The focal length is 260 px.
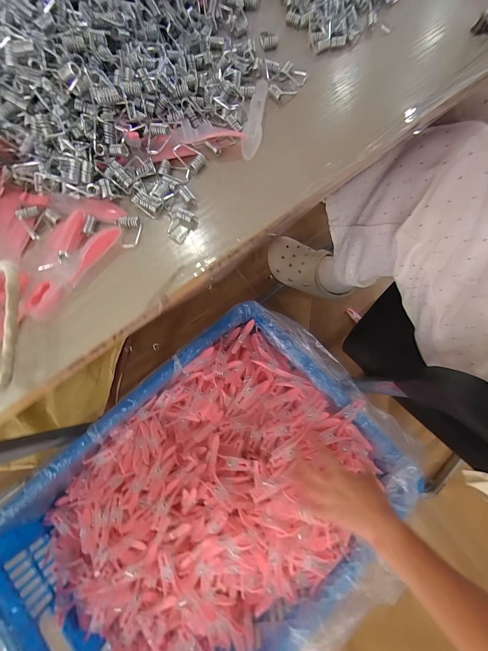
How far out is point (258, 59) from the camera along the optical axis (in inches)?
8.96

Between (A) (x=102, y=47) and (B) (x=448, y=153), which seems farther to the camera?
(B) (x=448, y=153)

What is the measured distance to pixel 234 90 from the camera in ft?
0.713

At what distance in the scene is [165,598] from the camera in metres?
0.475

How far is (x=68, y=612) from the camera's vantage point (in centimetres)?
48.1

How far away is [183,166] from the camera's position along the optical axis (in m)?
0.204

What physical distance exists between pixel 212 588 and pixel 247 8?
796 mm

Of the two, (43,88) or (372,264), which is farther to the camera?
(372,264)

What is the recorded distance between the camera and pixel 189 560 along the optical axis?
464 millimetres

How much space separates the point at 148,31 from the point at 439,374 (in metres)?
0.436

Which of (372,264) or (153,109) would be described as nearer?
(153,109)

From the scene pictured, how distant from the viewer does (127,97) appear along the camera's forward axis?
18.4 cm

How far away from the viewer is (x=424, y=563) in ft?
0.923

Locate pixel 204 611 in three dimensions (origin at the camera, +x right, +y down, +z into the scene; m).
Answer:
(-0.069, 0.502, 0.460)

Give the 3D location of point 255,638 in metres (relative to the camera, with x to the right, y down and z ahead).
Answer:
(0.020, 0.545, 0.457)

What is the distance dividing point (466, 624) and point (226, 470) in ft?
1.187

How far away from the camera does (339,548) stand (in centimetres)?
44.5

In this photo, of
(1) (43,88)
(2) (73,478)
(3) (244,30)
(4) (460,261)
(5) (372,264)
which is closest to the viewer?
(1) (43,88)

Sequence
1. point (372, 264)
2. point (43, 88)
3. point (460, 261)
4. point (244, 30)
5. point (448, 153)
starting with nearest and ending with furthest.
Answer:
point (43, 88) < point (244, 30) < point (448, 153) < point (460, 261) < point (372, 264)

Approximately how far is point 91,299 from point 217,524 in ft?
1.526

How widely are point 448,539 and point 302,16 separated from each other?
4.512ft

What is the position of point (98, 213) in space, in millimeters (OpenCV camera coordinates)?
(-106, -82, 191)

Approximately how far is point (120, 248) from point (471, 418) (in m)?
0.388
